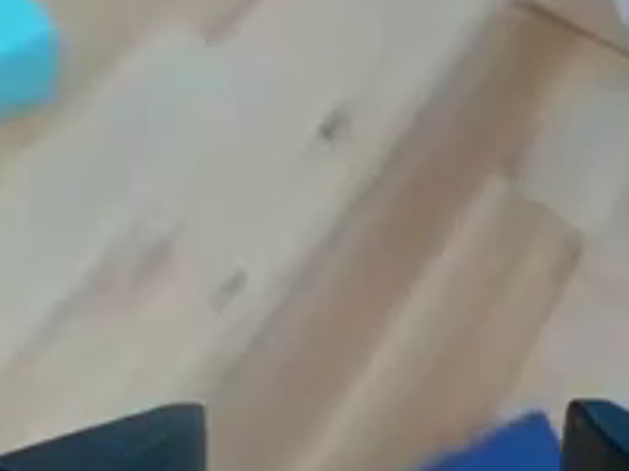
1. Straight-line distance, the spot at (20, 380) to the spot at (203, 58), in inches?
5.5
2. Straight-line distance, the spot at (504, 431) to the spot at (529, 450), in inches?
0.4
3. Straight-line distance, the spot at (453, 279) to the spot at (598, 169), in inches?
3.5
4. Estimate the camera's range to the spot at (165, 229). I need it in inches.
13.2
